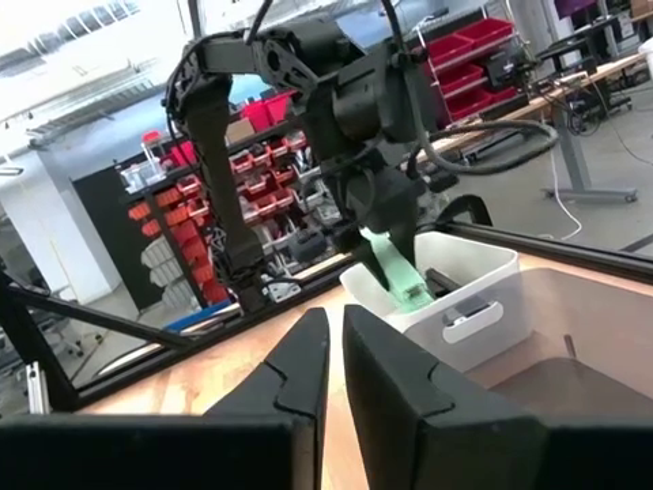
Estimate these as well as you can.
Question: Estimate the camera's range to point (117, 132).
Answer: about 452 centimeters

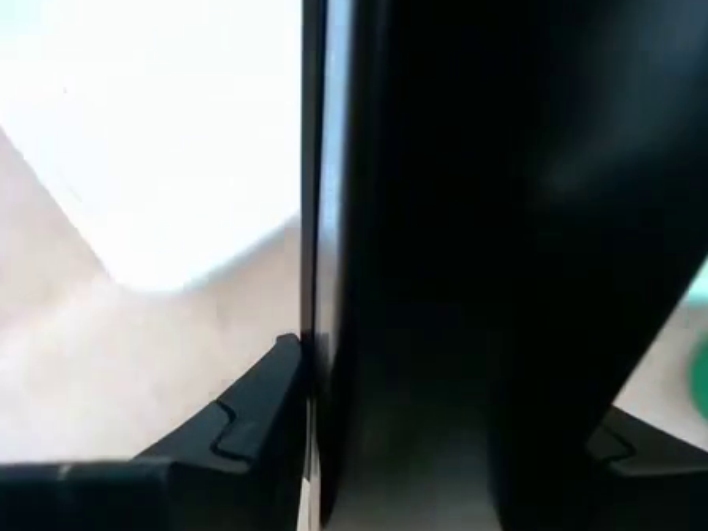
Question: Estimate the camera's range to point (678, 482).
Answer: about 5 centimeters

